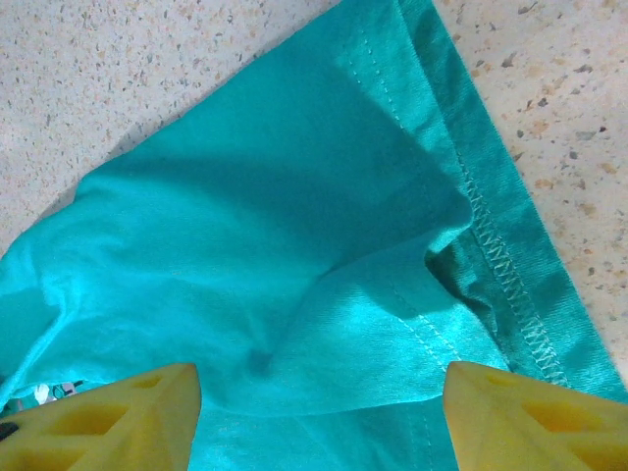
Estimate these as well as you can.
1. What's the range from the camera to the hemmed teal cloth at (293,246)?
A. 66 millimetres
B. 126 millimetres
B
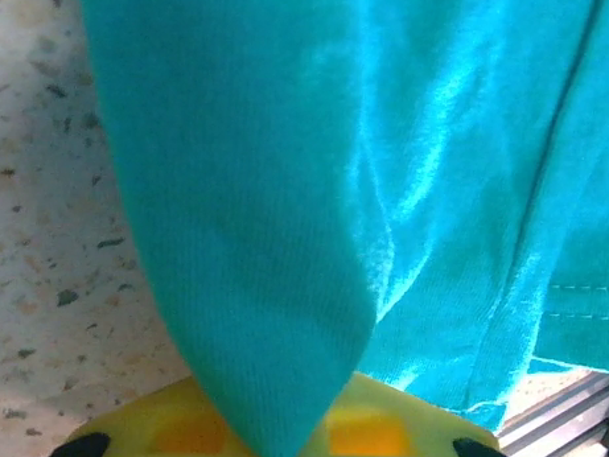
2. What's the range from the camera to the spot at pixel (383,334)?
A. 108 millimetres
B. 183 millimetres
A
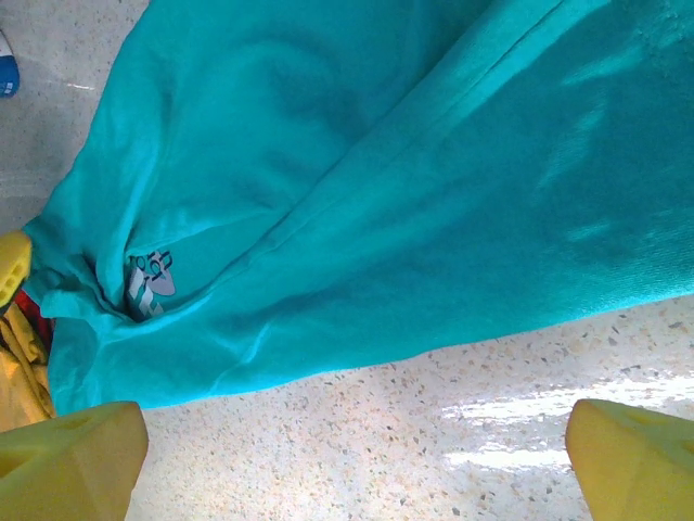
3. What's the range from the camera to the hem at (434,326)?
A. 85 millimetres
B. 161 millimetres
B
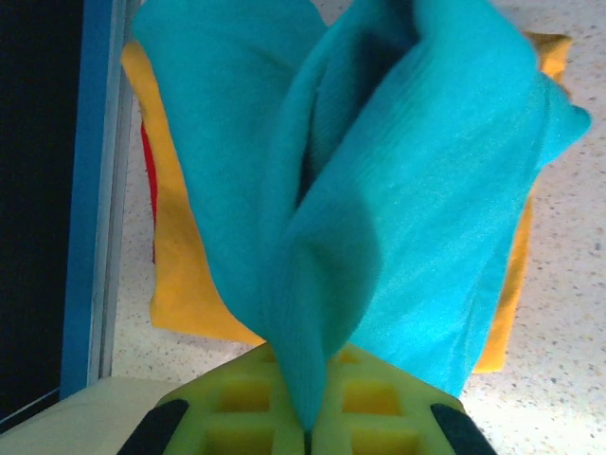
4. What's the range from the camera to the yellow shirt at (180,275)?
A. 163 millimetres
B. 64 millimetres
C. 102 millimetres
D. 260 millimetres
D
